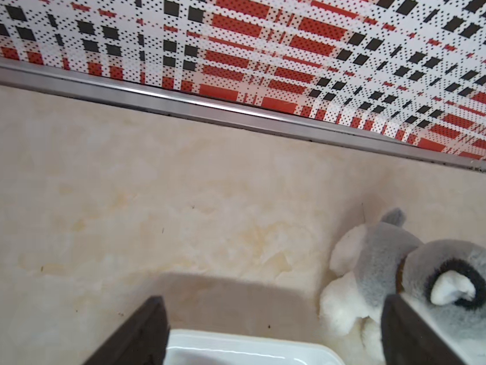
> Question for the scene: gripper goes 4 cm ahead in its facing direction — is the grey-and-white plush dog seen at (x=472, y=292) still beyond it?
Yes.
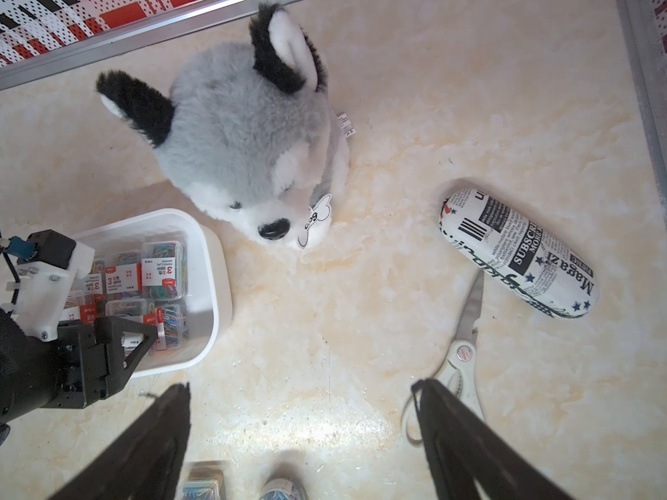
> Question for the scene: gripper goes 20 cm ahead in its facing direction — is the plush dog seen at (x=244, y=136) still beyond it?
No.
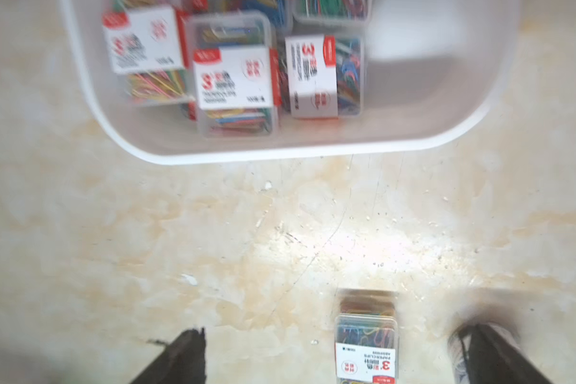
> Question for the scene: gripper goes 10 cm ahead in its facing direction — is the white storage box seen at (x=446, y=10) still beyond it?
Yes.
